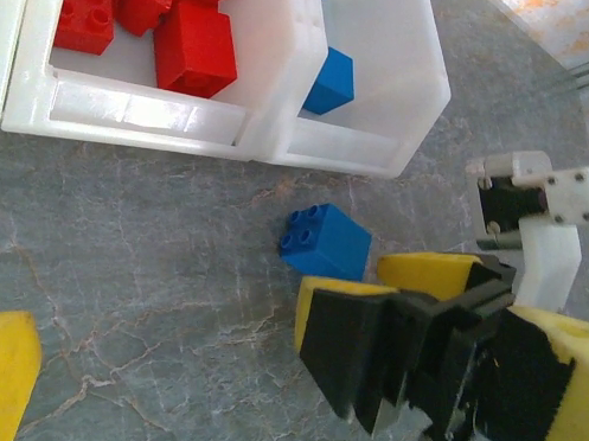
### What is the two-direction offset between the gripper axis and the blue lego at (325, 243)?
right 1.3 inches, then down 3.2 inches

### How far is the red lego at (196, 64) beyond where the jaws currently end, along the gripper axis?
6.4 inches

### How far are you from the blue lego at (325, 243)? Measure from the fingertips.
6.6 inches

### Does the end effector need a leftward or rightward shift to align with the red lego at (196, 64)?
left

